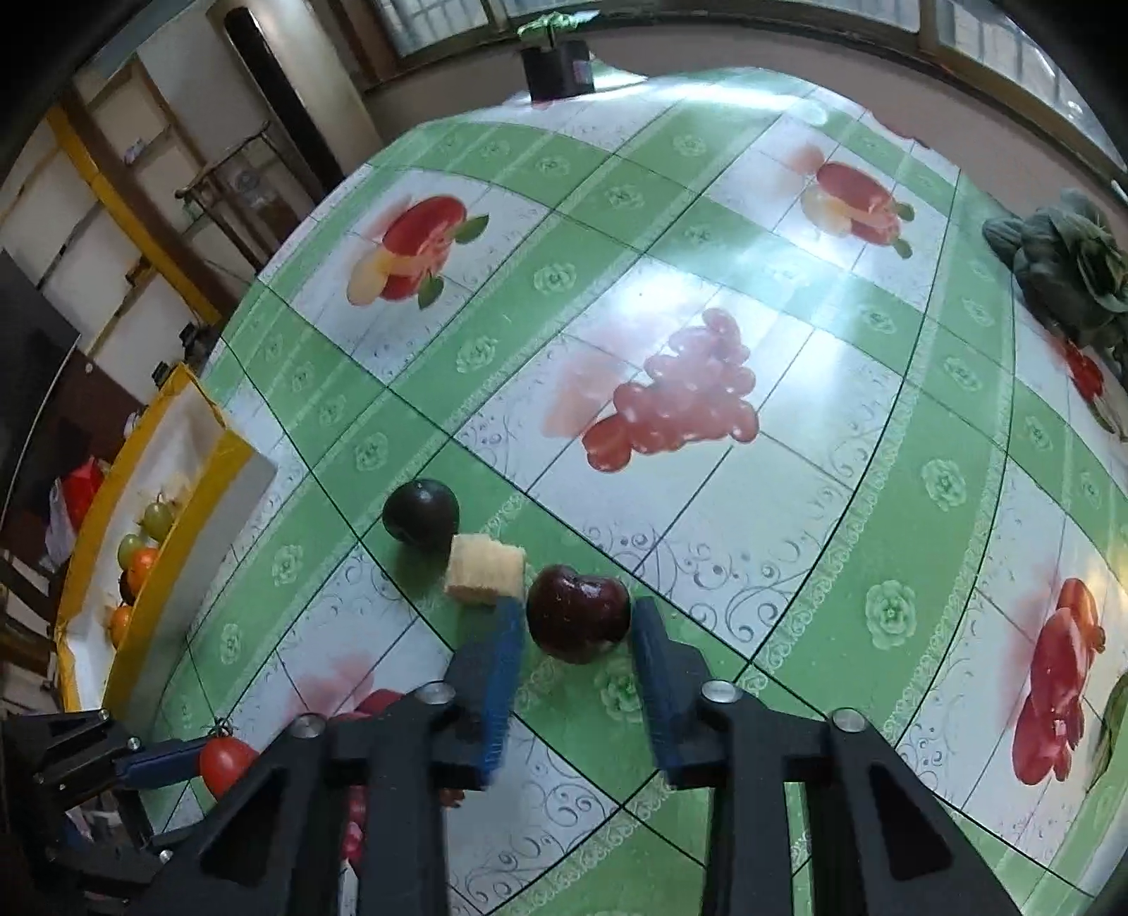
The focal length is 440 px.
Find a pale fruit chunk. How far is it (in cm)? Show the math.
Pixel: (486, 567)
Opposite edges: (446, 568), (525, 570)
Size in the image = √((525 - 446)² + (570 - 568)²) = 79 px
Actual size ≈ 2.4 cm
Distance from the camera = focal length × actual size / size in the image = 440 × 2.4 / 79 = 13.4 cm
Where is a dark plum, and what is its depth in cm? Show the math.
Pixel: (420, 512)
Opposite edges: (408, 546), (437, 479)
Size in the image = √((437 - 408)² + (546 - 479)²) = 73 px
Actual size ≈ 2.6 cm
Distance from the camera = focal length × actual size / size in the image = 440 × 2.6 / 73 = 15.7 cm
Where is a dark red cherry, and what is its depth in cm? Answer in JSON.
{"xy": [578, 611], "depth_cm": 11.3}
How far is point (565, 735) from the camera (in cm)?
12.0
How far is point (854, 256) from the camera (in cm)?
17.2
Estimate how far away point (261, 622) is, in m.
0.165
